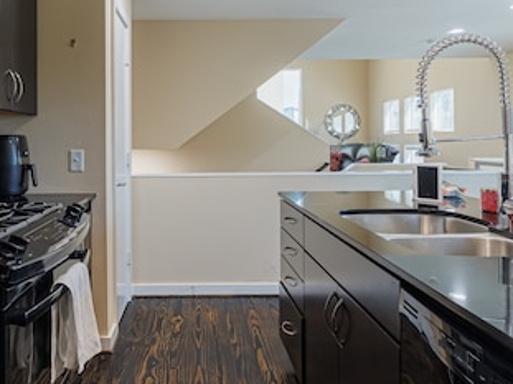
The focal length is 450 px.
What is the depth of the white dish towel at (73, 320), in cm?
143.6
